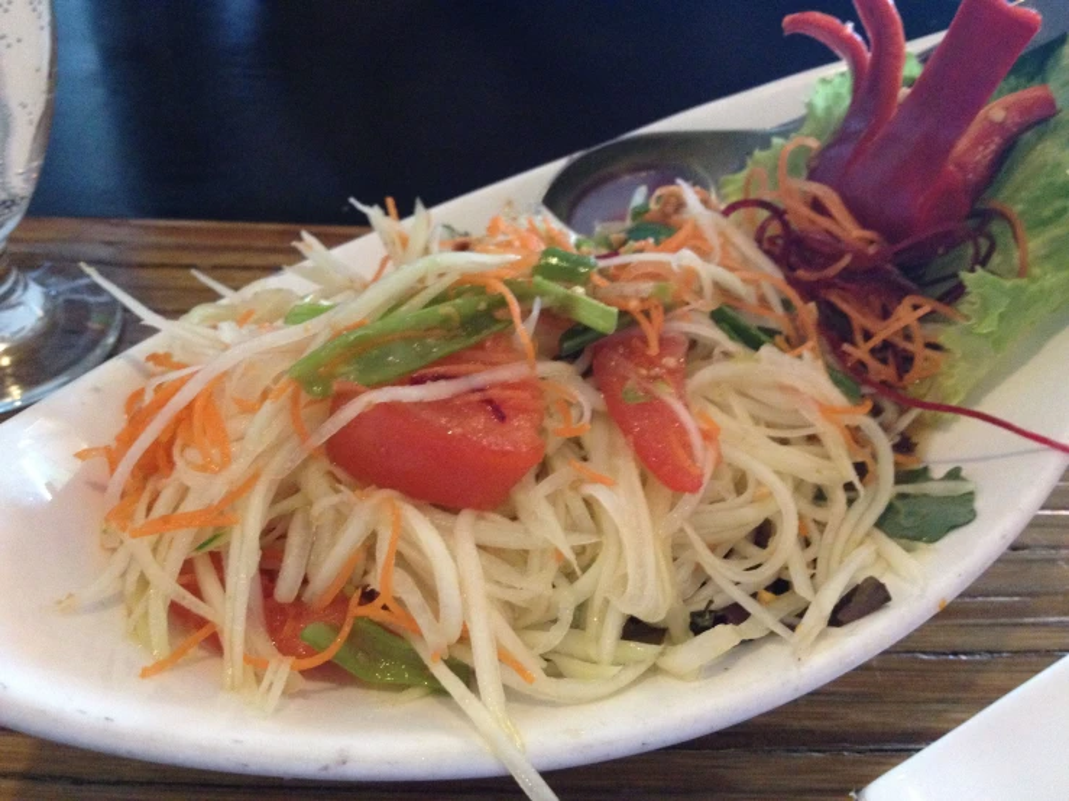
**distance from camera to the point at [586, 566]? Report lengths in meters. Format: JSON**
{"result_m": 0.287}

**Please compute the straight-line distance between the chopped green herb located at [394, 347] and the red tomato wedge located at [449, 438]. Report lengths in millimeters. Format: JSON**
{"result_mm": 27}

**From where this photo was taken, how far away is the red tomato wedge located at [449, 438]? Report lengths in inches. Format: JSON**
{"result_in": 10.6}

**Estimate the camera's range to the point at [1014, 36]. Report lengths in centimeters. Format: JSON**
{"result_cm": 31.6}

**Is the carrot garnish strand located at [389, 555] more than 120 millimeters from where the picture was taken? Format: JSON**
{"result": true}

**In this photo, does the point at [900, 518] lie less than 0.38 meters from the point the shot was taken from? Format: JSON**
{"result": true}

